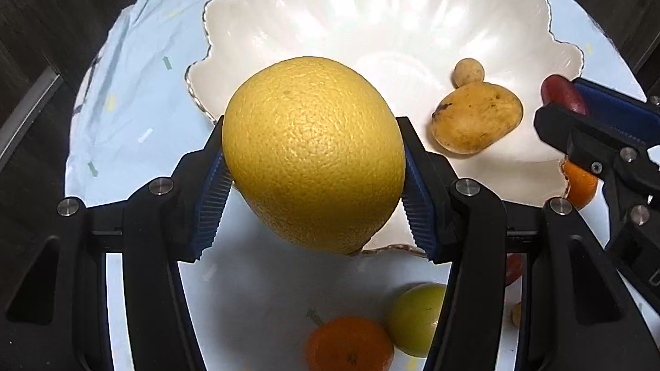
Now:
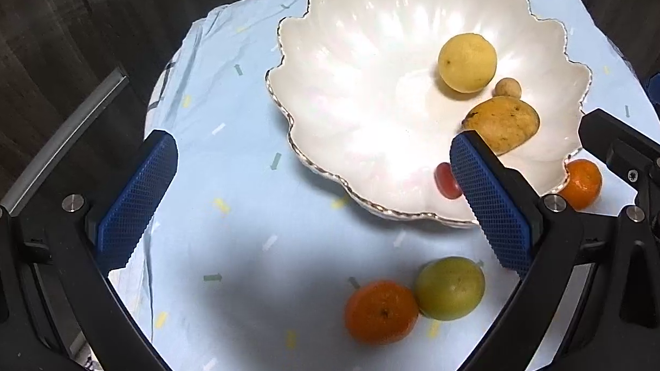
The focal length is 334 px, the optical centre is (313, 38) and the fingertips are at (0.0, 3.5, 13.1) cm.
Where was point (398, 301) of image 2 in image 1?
[367, 343]
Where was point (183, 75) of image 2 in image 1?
[107, 71]
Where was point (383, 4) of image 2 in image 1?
out of view
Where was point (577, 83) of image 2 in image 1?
[569, 65]
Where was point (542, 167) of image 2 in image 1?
[533, 169]
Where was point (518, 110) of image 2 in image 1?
[499, 99]
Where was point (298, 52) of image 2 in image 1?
[230, 39]
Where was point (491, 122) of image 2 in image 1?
[468, 115]
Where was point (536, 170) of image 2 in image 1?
[528, 174]
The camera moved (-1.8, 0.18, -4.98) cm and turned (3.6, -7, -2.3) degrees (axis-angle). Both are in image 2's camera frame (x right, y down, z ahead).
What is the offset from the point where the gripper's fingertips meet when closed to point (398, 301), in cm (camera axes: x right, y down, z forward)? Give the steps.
Match in image 1: (367, 343)
Lens distortion: too large to triangulate
Depth ≈ 14.7 cm
Right of the camera ≈ 5.1 cm
Down from the camera ≈ 15.6 cm
Offset = (right, down, depth) - fingertips = (5.1, 15.6, 14.7) - (0.0, 3.5, 13.1) = (5.1, 12.1, 1.6) cm
Between the fingers? no
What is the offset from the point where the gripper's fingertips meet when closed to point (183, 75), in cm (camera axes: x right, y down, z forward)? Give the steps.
Match in image 1: (107, 71)
Lens distortion: too large to triangulate
Depth ≈ 32.5 cm
Right of the camera ≈ -13.4 cm
Down from the camera ≈ 3.8 cm
Offset = (right, down, depth) - fingertips = (-13.4, 3.8, 32.5) - (0.0, 3.5, 13.1) = (-13.4, 0.3, 19.4) cm
Between the fingers? no
